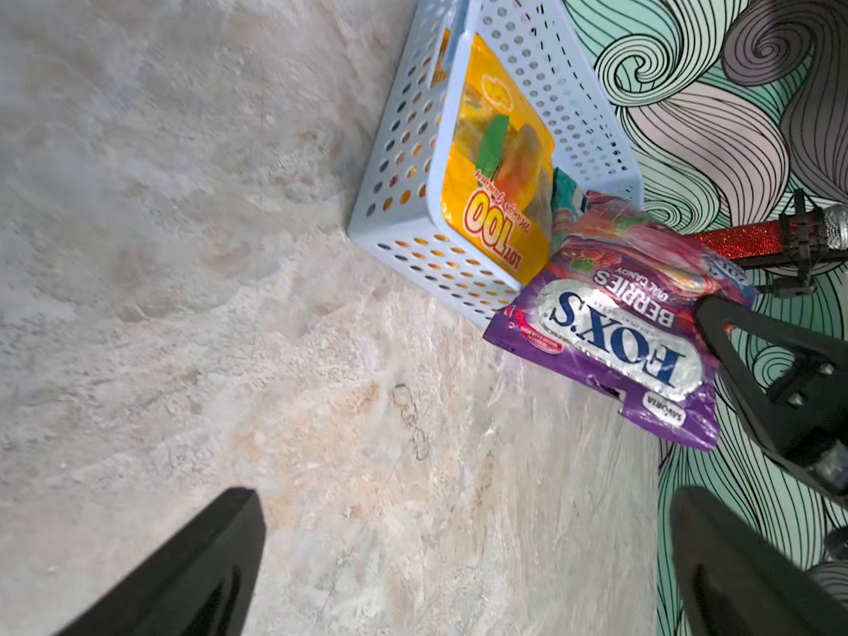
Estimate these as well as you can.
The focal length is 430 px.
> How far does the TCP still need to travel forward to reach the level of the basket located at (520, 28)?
About 37.6 cm.
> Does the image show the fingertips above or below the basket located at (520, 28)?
Below.
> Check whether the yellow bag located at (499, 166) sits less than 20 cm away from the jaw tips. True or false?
False.
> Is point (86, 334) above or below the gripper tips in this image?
Above.
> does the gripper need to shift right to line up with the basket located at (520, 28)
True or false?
True.
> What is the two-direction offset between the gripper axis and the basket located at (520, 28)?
Right: 5.1 cm, up: 9.2 cm.
